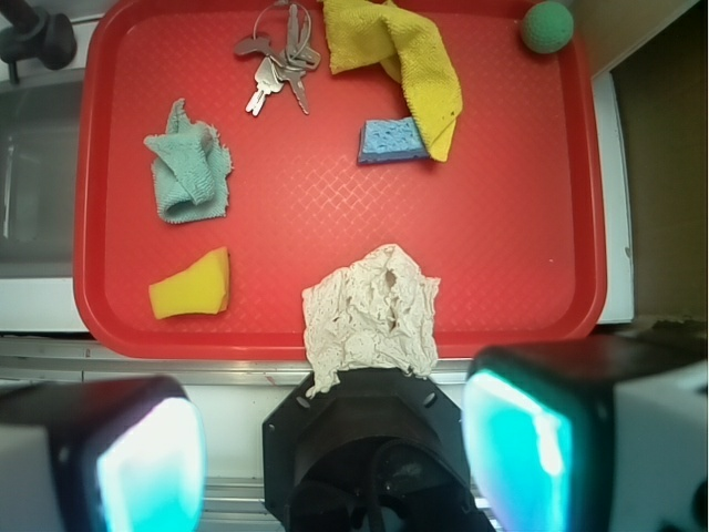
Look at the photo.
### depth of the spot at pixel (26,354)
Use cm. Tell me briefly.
The depth of the spot at pixel (26,354) is 30.0 cm.

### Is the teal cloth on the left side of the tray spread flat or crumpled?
Crumpled and bunched up

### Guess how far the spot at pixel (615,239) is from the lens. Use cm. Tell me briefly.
From the lens, the spot at pixel (615,239) is about 32.8 cm away.

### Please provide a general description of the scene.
A red tray holds several cloths, a bunch of keys, a blue sponge and a yellow foam-like piece, with a green ball at its upper right corner. Part of a grey basin is visible on the left, and a brown surface is visible on the right. Dark gripper parts with glowing, bluish faces appear along the bottom edge.

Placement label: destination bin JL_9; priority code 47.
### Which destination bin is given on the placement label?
The destination bin given is JL_9.

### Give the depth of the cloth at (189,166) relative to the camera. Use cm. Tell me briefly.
The cloth at (189,166) is at a depth of 27.4 cm.

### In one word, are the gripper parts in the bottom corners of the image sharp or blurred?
Blurred

